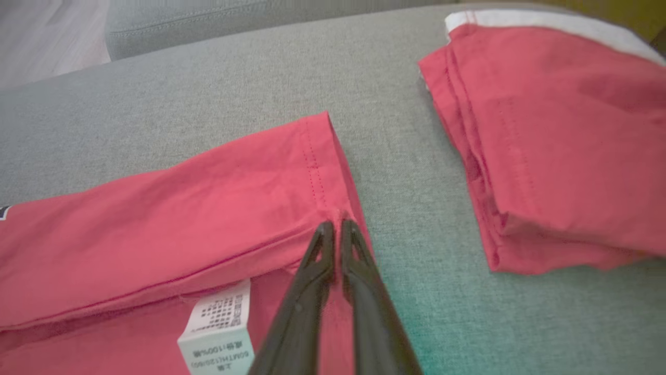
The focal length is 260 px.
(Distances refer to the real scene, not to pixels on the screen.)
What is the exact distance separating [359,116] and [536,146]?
0.102 metres

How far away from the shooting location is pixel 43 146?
0.199 metres

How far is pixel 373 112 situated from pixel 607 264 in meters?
0.147

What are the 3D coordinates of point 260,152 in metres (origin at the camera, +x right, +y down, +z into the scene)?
(-0.040, -0.031, 0.142)

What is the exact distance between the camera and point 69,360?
0.121 m

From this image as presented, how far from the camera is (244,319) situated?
9.8 centimetres

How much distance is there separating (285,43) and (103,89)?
17.3cm

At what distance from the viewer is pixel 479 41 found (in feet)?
0.483

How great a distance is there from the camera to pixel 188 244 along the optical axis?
0.125 m

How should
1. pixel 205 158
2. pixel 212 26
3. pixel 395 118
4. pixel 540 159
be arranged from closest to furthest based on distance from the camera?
pixel 540 159 < pixel 205 158 < pixel 395 118 < pixel 212 26

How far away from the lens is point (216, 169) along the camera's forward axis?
0.142 metres

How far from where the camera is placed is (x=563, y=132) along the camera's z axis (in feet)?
0.376

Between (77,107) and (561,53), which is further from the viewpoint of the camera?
(77,107)

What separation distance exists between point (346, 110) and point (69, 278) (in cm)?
18.6

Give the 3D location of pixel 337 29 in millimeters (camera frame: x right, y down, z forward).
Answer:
(6, -168, 237)

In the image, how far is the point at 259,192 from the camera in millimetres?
135

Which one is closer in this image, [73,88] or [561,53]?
[561,53]

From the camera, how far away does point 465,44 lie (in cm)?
14.9

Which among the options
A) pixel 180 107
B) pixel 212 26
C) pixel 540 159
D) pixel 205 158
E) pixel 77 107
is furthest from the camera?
pixel 212 26

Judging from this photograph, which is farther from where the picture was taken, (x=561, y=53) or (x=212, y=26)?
(x=212, y=26)

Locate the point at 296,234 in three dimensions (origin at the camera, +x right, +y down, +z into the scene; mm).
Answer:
(-16, 12, 115)

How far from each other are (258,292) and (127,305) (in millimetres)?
63
